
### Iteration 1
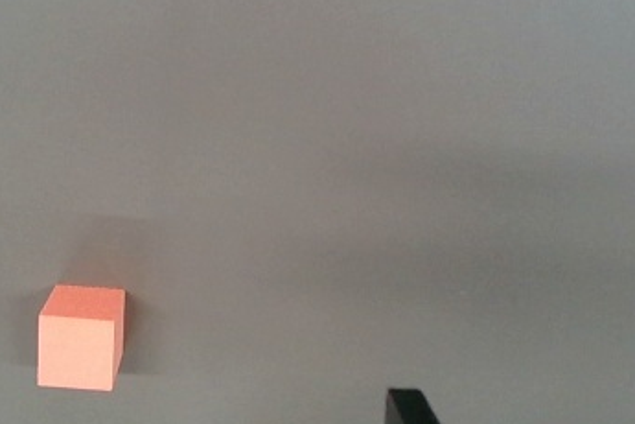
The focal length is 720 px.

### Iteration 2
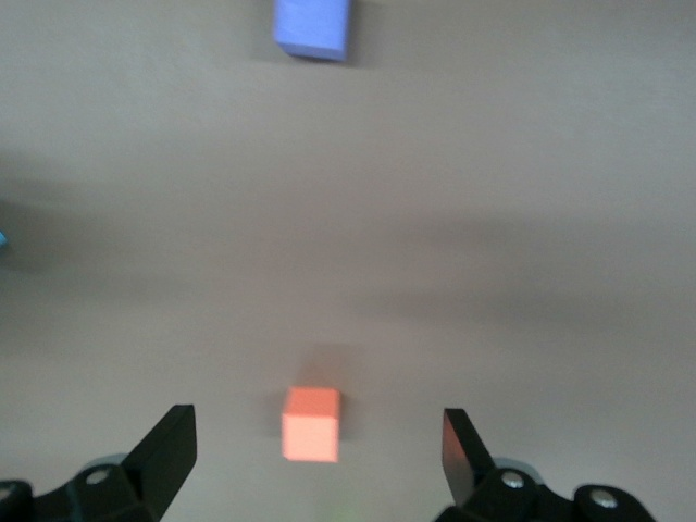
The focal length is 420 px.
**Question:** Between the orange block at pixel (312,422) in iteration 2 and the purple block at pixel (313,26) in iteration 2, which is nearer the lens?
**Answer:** That would be the purple block.

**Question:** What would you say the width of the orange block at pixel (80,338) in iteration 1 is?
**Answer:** Around 2.7 inches across.

